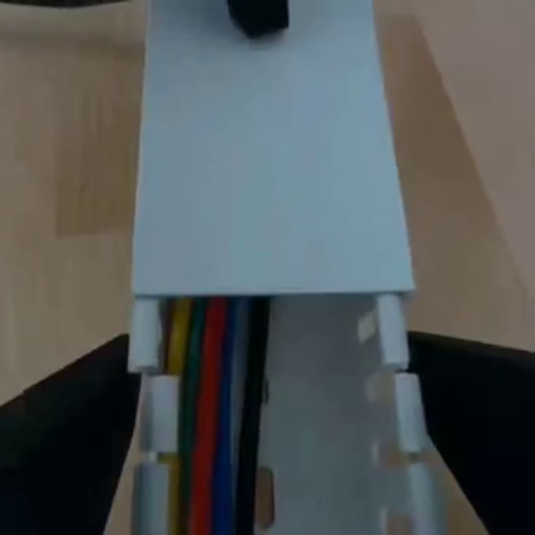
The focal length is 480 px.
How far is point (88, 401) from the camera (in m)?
0.07
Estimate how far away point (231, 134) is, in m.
0.09
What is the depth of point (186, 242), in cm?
8.3
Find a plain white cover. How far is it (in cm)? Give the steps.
Pixel: (271, 217)
Edge pixels: (141, 147), (391, 147)
Size in pixels = 391 - 141 = 250 px
True size ≈ 4.7 cm
Depth = focal length * true size / size in pixels = 480 * 4.7 / 250 = 9.0 cm
